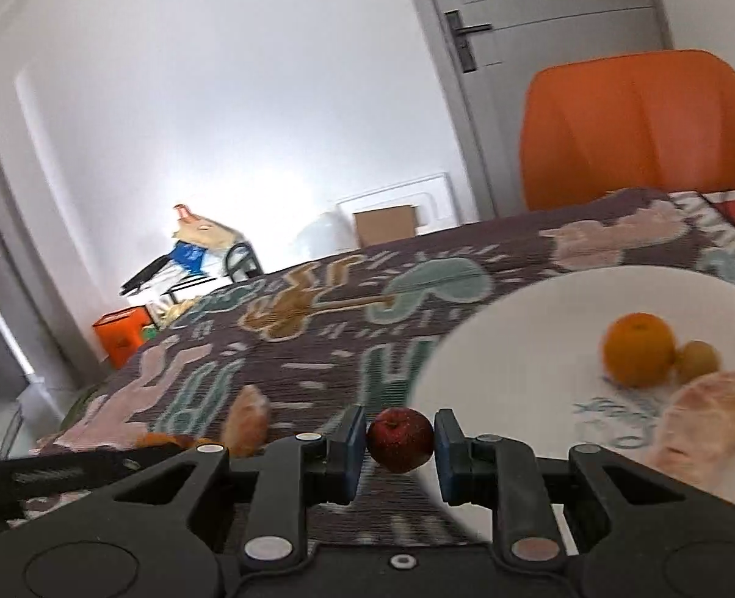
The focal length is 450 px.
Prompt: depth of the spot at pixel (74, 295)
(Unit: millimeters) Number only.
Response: 2397

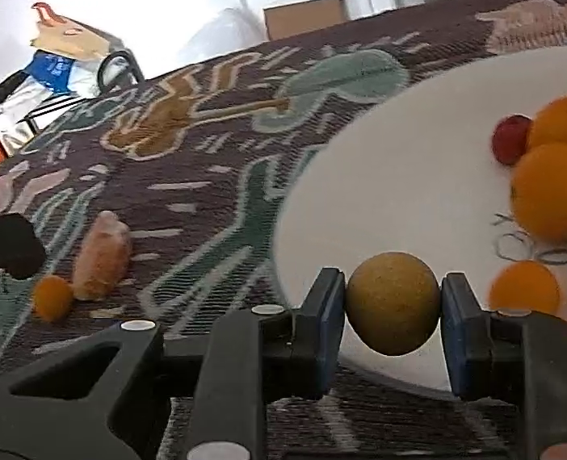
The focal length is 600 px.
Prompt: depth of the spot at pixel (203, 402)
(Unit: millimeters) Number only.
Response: 74

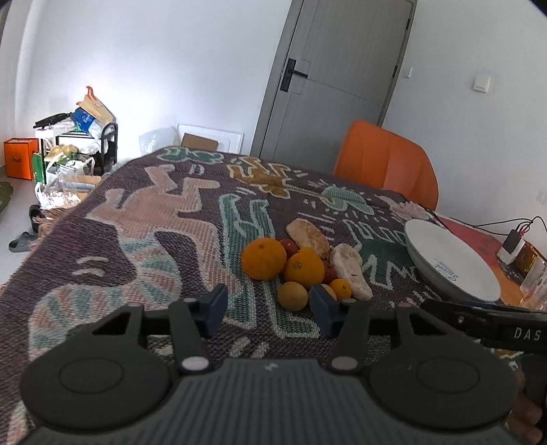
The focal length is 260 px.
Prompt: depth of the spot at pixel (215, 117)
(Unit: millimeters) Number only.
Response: 1570

